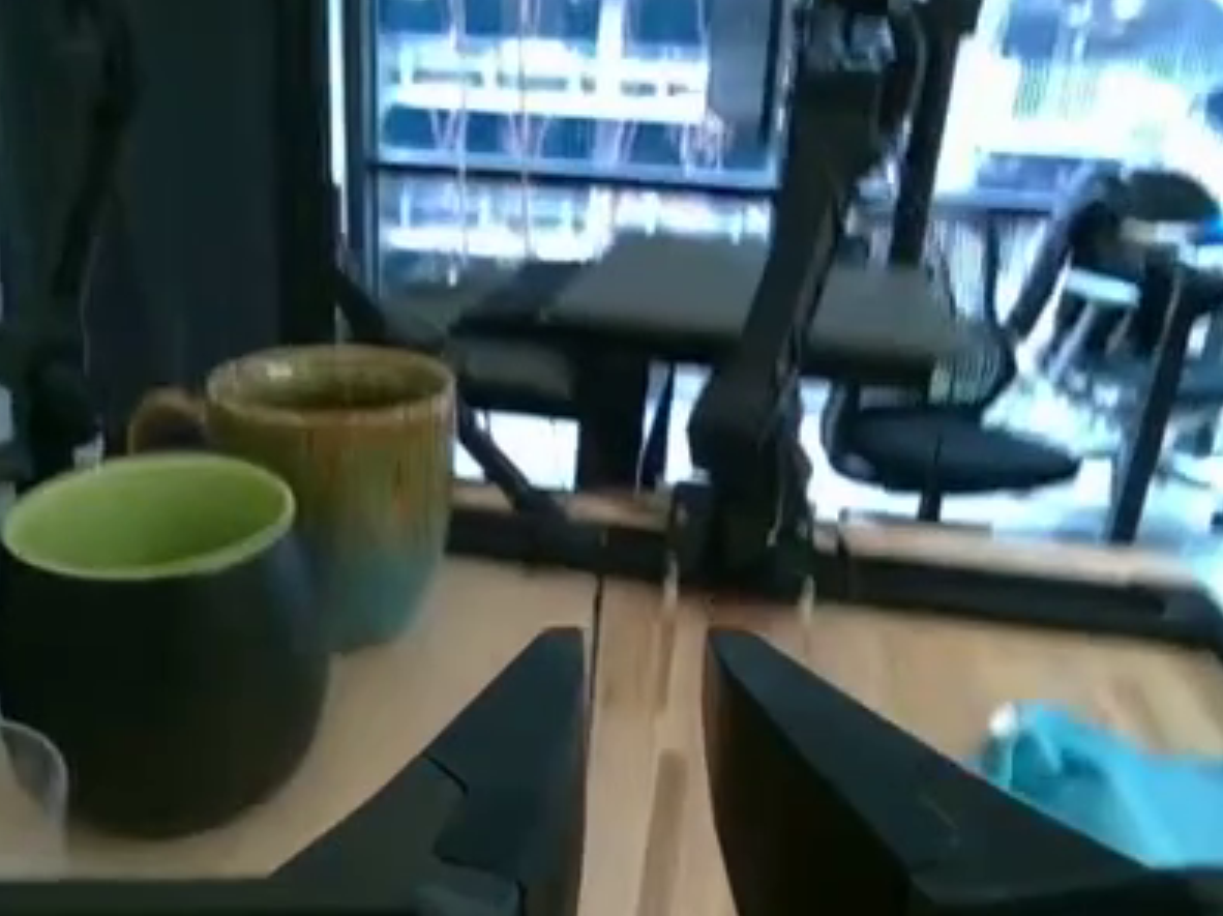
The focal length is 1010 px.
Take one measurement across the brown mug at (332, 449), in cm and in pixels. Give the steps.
Physical size ~ 12.0 cm
Edge pixels: (242, 357), (440, 559)
Size in pixels = sqrt((440 - 242)**2 + (559 - 357)**2) = 283 px
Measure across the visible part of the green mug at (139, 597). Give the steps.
Physical size ~ 12.4 cm
Edge pixels: (61, 475), (267, 796)
Size in pixels = sqrt((267 - 61)**2 + (796 - 475)**2) = 381 px
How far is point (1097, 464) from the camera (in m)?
3.140
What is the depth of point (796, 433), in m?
0.799
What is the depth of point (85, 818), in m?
0.311
